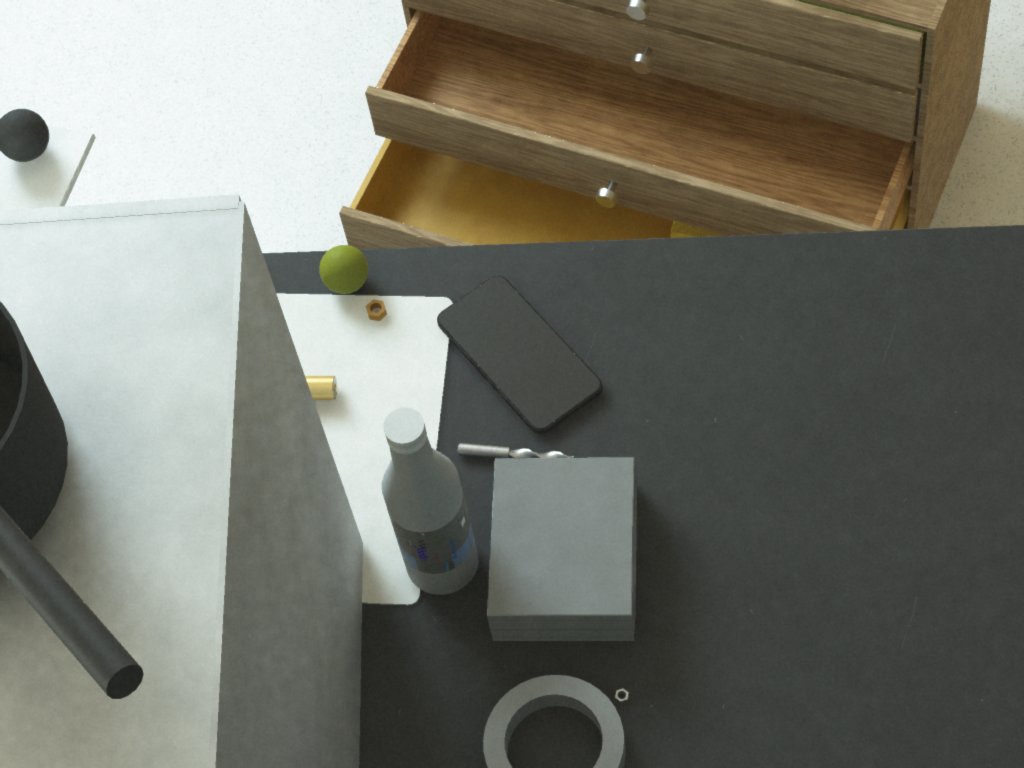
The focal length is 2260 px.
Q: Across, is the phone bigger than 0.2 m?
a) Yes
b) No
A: b
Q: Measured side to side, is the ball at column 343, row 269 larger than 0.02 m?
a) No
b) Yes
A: b
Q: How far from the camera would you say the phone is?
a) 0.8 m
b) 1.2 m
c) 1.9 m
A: c
